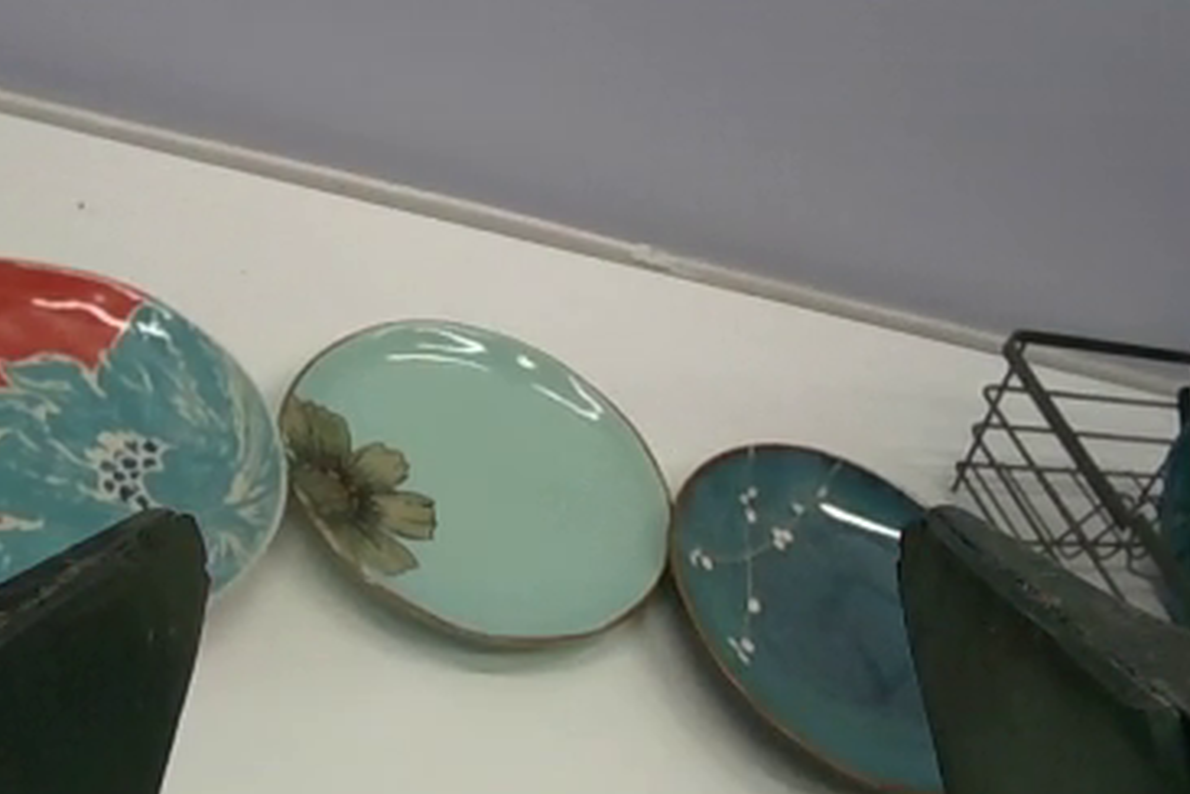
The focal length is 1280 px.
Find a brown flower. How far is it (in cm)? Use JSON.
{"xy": [349, 489], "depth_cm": 57.5}
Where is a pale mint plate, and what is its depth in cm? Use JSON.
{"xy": [466, 473], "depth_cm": 61.5}
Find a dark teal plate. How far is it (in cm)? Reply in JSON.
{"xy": [781, 528], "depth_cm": 67.6}
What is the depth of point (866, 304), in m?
0.915
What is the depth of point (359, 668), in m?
0.518
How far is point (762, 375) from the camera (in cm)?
79.0
